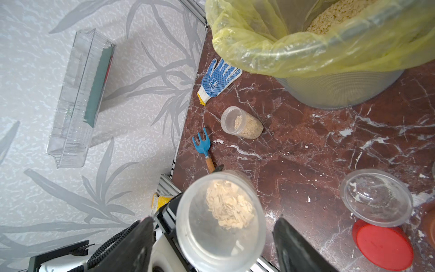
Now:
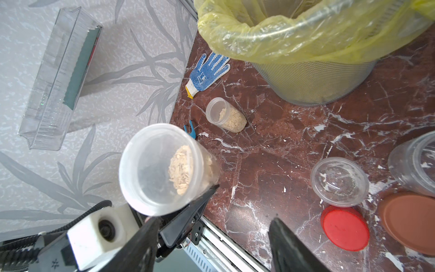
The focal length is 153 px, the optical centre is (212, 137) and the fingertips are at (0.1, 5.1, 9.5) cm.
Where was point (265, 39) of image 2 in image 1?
[290, 57]
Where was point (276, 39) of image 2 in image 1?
[303, 57]
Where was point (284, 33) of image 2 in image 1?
[314, 51]
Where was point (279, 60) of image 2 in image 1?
[304, 75]
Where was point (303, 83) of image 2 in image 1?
[328, 89]
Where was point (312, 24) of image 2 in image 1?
[348, 40]
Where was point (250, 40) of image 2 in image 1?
[273, 58]
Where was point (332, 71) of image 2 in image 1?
[364, 77]
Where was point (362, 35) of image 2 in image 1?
[405, 38]
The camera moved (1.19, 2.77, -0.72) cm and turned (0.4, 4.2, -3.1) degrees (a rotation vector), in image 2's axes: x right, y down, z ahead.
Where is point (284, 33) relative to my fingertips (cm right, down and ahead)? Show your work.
Same point in image 1: (314, 51)
Lens distortion: small
Without the rotation = (314, 51) rotated by (-0.4, -4.2, 3.1) degrees = (302, 61)
Disparity in y = 61 - 33 = 28 px
Pixels from centre = 61 - 137 = -76 px
Depth = (focal length × move down - pixels from centre × move ahead) / disparity = (153 × 2.77 - (-76) × (-0.72)) / 28 = (423.81 - 54.72) / 28 = 369.09 / 28 = 13.2 cm
Right of the camera ≈ 6.3 cm
Down from the camera ≈ -8.4 cm
Offset = (right, down, depth) - fingertips = (6.3, -8.4, 13.2) - (0.1, 5.1, 9.5) = (6.2, -13.5, 3.7) cm
Would the fingertips close on that exact spot? no
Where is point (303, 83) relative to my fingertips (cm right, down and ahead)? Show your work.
Same point in image 1: (328, 89)
Lens distortion: small
Without the rotation = (328, 89) rotated by (-0.4, -4.2, 3.1) degrees = (313, 98)
Disparity in y = 98 - 83 = 15 px
Pixels from centre = 98 - 137 = -39 px
Depth = (focal length × move down - pixels from centre × move ahead) / disparity = (153 × 2.77 - (-39) × (-0.72)) / 15 = (423.81 - 28.08) / 15 = 395.73 / 15 = 26.4 cm
Right of the camera ≈ 15.8 cm
Down from the camera ≈ -8.7 cm
Offset = (right, down, depth) - fingertips = (15.8, -8.7, 26.4) - (0.1, 5.1, 9.5) = (15.7, -13.8, 16.9) cm
Would the fingertips close on that exact spot? no
